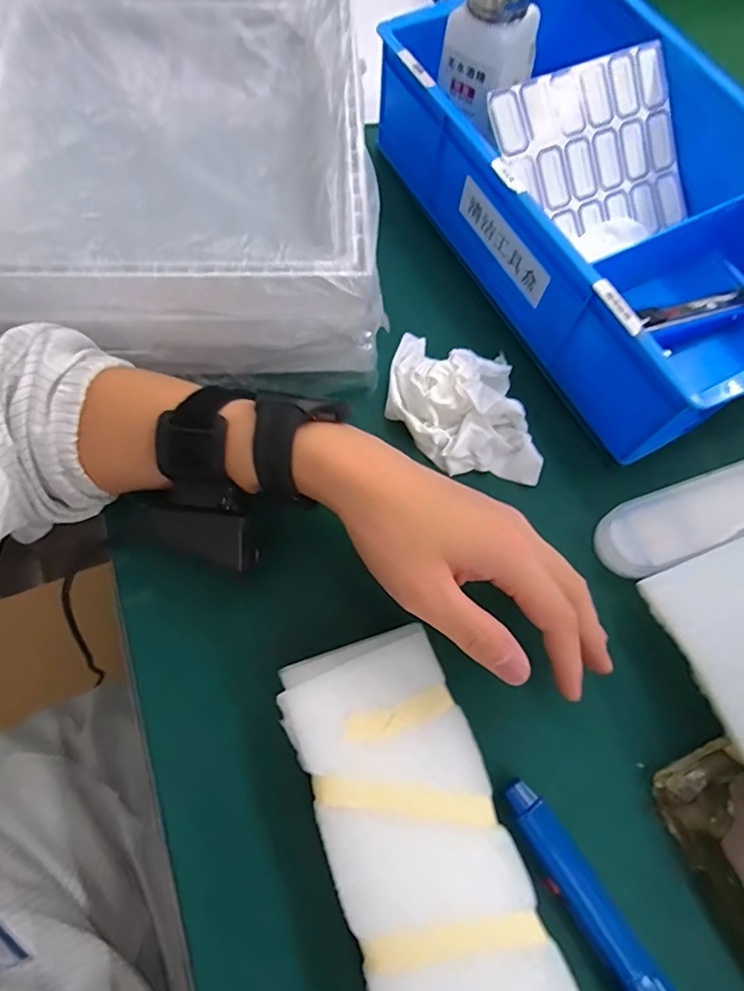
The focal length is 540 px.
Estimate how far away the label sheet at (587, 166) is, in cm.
40.2
